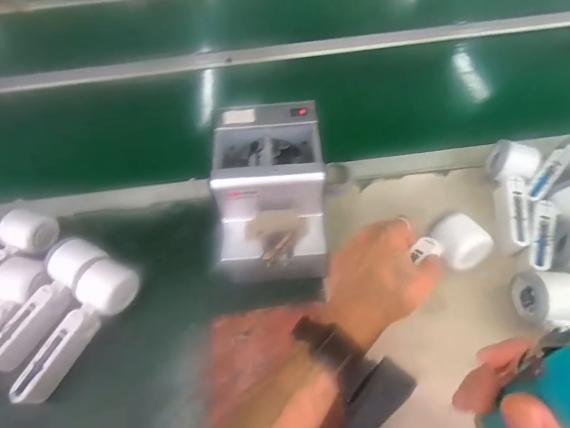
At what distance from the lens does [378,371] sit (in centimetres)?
28.3

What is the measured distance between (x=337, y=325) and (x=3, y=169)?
3.912 ft

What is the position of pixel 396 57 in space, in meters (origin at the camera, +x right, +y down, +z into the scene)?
(0.265, -0.372, 0.809)

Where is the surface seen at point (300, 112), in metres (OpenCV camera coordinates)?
(0.018, -0.120, 0.404)

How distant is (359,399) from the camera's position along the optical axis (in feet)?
0.912

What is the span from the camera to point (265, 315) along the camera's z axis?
1.265 ft

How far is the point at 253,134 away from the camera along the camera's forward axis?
0.404m

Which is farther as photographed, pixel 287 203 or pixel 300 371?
pixel 287 203

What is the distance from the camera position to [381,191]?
0.512 metres

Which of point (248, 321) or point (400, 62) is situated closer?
point (248, 321)

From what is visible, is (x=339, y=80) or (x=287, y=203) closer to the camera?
(x=287, y=203)

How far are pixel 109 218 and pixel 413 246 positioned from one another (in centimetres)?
39.6

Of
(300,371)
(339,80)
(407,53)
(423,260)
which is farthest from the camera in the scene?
(339,80)

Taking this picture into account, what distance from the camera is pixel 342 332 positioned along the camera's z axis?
28.7 cm

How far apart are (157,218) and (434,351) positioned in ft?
1.323

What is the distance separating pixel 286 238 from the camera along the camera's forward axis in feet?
1.260

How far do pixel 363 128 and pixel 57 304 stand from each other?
80.2cm

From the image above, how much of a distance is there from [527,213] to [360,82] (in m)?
0.565

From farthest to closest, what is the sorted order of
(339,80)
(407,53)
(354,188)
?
(339,80)
(407,53)
(354,188)

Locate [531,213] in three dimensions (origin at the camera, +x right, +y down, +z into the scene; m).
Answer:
(0.314, -0.001, 0.435)

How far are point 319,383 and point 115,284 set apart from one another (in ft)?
0.871

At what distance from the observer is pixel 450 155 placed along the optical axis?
0.547m

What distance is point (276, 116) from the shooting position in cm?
40.6
